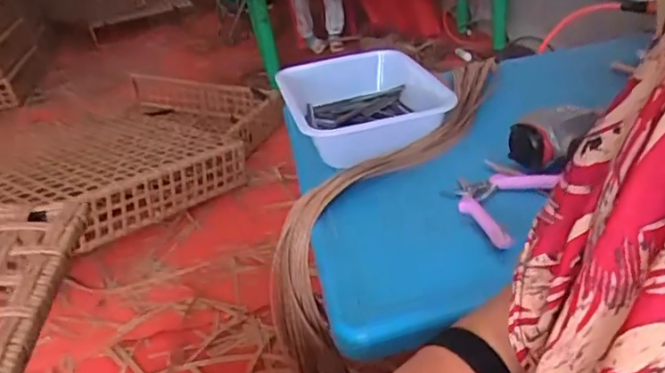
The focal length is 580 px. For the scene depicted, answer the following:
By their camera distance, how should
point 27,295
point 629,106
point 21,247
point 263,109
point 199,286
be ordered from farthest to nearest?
point 263,109
point 199,286
point 21,247
point 27,295
point 629,106

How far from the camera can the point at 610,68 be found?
1.083 metres

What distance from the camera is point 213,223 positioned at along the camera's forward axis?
182.0 cm

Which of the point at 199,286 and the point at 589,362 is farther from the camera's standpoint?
the point at 199,286

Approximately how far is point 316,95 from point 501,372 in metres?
0.746

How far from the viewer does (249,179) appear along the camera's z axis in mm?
2065

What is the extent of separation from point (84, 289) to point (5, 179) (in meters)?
0.331

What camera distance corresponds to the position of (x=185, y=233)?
177.8cm

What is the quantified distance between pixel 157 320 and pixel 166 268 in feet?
0.693

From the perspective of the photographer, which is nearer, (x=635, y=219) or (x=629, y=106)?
(x=635, y=219)

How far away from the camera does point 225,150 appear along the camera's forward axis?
192.6 cm

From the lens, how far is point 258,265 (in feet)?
5.127

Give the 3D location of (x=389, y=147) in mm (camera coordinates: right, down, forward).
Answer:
(79, -54, 793)

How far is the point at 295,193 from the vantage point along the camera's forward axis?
207.2 centimetres

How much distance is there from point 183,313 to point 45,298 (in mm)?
991

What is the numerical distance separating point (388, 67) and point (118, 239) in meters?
0.961

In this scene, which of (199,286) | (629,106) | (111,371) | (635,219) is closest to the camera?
(635,219)

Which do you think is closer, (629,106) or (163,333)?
(629,106)

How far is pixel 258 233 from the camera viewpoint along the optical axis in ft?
6.286

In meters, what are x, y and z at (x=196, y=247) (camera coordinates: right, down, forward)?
(-0.402, 0.183, 1.750)

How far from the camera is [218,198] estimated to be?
6.181 ft

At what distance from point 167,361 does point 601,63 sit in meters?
1.071

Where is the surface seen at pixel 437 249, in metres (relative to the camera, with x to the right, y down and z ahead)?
(0.108, 0.065, 0.592)
